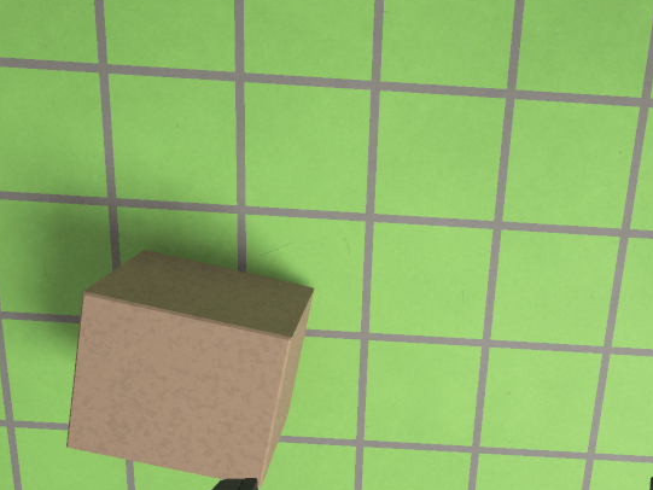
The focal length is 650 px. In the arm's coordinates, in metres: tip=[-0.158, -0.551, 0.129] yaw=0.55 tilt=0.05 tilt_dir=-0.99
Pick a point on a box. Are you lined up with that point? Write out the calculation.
Box: at (187, 366)
Spot straight below the gripper: (433, 254)
Offset right in the picture ≈ -0.081 m
Offset up in the picture ≈ -0.023 m
Picture right, in the arm's axes = (cos(yaw), sin(yaw)) = (cos(0.55), sin(0.55)) = (0.853, 0.523)
Picture up, in the arm's axes = (-sin(yaw), cos(yaw)) = (-0.523, 0.853)
Move = offset right * picture right + offset up * picture up = -0.081 * (0.853, 0.523) + (-0.023) * (-0.523, 0.853) = (-0.057, -0.062) m
Goal = tip + move = (-0.158, -0.551) + (-0.057, -0.062) = (-0.215, -0.613) m
Distance to move = sqrt((-0.057)^2 + (-0.062)^2) = 0.084 m
Lined up (within 0.02 m)? 0.084 >= 0.02, so no
